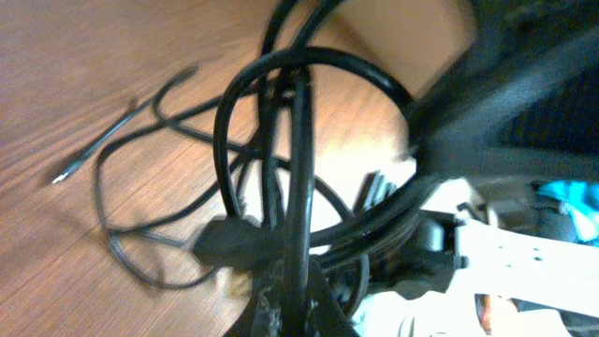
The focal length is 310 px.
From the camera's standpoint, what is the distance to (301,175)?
0.08 metres

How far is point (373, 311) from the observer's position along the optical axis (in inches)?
16.04

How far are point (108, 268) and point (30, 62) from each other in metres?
0.23

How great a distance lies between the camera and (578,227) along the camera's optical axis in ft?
6.38

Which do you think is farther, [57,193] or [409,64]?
[409,64]

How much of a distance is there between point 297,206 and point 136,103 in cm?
35.4

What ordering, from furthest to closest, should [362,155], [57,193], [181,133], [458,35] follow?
[458,35], [362,155], [181,133], [57,193]

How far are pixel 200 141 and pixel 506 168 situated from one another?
36.2cm

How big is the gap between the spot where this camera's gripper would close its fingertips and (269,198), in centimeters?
4.7

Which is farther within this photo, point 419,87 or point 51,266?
point 419,87

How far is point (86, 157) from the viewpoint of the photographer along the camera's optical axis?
0.31 meters

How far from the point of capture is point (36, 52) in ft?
1.06

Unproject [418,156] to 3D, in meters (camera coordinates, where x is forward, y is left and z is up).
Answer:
(0.077, -0.030, 0.003)

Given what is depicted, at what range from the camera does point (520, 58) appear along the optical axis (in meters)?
0.07

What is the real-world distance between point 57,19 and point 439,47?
28.04 inches

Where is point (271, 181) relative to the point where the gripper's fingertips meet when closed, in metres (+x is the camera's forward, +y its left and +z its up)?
(0.040, 0.012, 0.028)

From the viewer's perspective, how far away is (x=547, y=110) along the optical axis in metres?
0.07

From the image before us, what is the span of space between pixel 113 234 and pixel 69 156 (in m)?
0.09

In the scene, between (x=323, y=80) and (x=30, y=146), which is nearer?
(x=30, y=146)

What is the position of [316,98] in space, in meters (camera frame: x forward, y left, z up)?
(0.561, -0.031, 0.130)

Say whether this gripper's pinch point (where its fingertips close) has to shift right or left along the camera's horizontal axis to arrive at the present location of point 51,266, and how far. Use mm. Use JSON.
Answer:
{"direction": "left", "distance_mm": 213}

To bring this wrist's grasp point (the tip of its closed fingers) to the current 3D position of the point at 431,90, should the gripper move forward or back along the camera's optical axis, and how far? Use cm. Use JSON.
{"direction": "back", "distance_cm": 1.9}

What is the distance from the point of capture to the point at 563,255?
0.28 m

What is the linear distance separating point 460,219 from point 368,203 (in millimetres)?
200

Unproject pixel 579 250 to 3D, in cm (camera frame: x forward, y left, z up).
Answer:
(27.9, -25.9, -7.5)

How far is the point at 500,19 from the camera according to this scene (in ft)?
0.26

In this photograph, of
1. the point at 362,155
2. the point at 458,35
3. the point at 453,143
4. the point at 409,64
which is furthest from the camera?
the point at 409,64
